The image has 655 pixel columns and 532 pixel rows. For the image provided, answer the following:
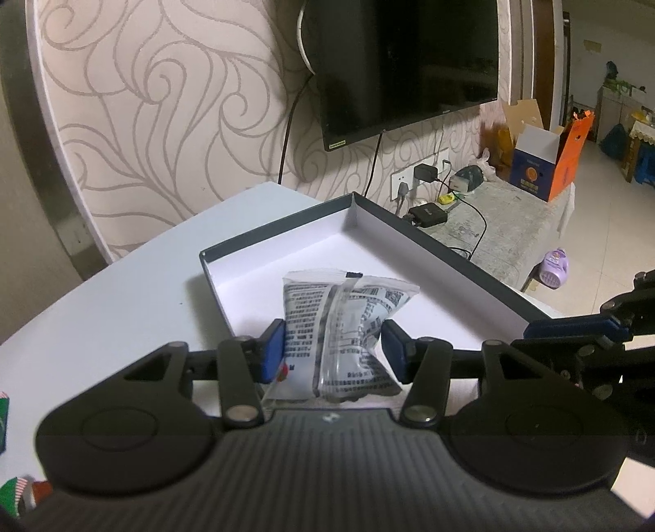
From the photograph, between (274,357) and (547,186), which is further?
(547,186)

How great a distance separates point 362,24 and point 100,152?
1.725 feet

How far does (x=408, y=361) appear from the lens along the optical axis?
9.9cm

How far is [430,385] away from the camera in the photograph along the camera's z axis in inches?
2.73

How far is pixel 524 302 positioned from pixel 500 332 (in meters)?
0.033

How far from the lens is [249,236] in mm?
272

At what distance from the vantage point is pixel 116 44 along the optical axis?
0.288 metres

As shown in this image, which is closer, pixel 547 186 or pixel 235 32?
pixel 235 32

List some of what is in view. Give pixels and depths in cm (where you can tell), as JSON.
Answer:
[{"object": "black TV", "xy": [405, 61], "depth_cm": 58.5}, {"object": "white table", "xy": [123, 287], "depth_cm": 29.1}, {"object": "blue-orange carton", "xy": [544, 163], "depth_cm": 93.0}, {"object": "clear snack packet", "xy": [347, 323]}, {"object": "shallow white-lined box", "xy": [442, 254], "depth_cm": 22.9}]

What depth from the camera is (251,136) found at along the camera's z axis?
0.527 meters

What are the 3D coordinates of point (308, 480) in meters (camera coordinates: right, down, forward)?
(-0.004, 0.039, 0.041)

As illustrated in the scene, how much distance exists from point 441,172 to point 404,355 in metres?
1.047

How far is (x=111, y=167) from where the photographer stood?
1.238 ft

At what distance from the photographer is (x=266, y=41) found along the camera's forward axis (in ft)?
1.485

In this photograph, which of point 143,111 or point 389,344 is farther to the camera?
point 143,111

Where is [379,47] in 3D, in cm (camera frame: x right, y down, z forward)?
(10.1, -42.3, 52.2)

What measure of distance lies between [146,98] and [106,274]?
279 mm

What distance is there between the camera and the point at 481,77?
0.841m
